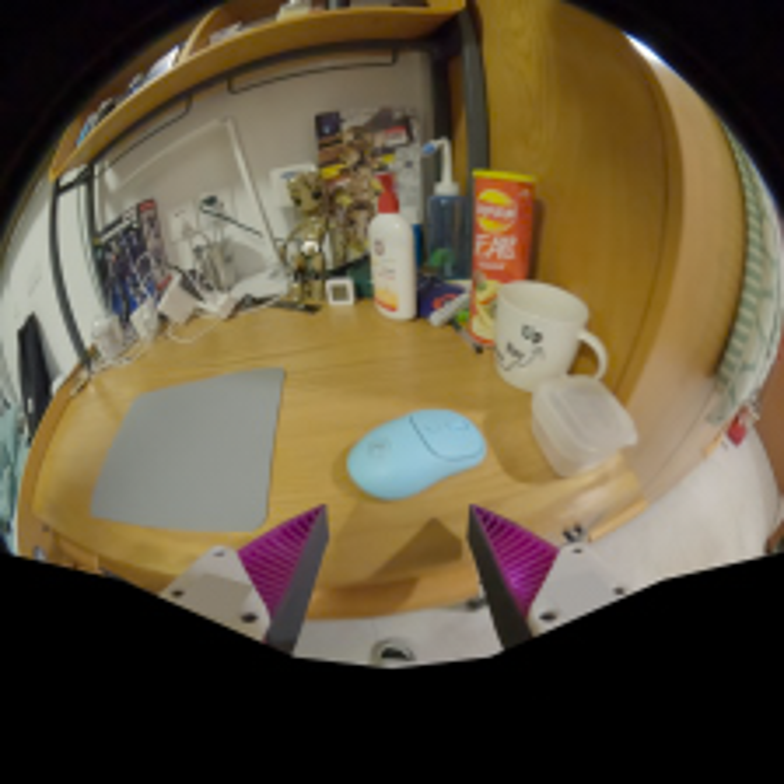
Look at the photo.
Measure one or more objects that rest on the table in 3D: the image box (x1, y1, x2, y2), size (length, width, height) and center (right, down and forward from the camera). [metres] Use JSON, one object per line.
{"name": "clear plastic container", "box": [532, 374, 637, 476], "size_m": [0.082, 0.080, 0.045], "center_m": [0.159, 0.033, 0.223]}
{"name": "light blue computer mouse", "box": [346, 410, 486, 500], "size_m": [0.103, 0.052, 0.032], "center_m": [0.019, 0.049, 0.229]}

